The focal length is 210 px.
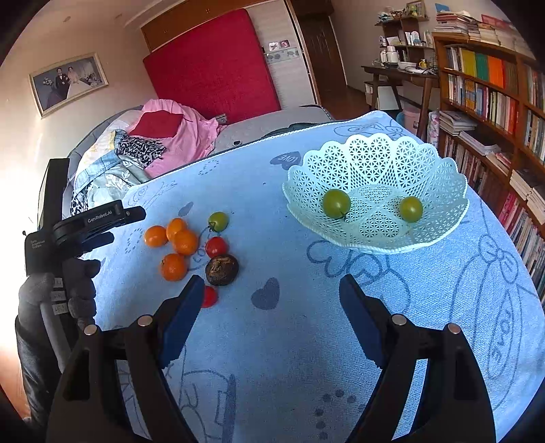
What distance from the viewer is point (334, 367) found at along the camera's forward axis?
0.447 feet

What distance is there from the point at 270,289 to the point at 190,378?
0.130m

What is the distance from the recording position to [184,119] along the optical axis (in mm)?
1668

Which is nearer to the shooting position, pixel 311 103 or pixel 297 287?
pixel 297 287

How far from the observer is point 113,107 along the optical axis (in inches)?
66.76

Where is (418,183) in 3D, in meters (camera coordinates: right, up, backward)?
(0.195, 0.053, -0.221)

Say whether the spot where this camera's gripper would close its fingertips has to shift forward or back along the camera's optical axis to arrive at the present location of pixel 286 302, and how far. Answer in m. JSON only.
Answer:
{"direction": "forward", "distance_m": 0.067}

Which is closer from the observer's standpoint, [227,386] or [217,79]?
[227,386]

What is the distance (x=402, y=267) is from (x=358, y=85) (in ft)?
15.154

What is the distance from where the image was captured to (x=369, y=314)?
0.245 ft

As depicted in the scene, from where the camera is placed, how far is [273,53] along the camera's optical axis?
2380 millimetres

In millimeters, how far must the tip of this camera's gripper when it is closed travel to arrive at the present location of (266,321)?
83

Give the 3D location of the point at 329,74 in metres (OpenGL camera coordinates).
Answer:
(1.434, 3.604, -3.961)

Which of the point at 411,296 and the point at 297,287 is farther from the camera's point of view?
the point at 297,287

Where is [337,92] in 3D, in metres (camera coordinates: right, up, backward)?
(1.498, 2.917, -3.828)

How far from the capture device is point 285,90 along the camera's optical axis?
8.976 ft

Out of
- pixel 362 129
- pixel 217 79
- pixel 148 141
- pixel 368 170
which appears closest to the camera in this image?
pixel 368 170

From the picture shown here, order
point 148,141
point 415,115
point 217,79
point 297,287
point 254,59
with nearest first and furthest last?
point 297,287 → point 148,141 → point 415,115 → point 254,59 → point 217,79

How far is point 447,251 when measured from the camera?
164 millimetres

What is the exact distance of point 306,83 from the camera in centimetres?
268.6

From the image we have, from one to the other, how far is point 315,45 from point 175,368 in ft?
18.424

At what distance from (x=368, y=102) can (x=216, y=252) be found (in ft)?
10.216

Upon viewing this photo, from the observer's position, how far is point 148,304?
23.7cm

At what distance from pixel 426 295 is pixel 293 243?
162 millimetres

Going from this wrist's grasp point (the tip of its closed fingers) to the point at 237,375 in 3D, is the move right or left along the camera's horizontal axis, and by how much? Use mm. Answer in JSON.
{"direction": "left", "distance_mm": 30}

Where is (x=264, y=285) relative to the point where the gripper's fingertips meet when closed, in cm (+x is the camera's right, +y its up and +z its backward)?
(-0.7, -3.0, -8.9)

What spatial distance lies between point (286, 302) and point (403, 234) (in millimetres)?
145
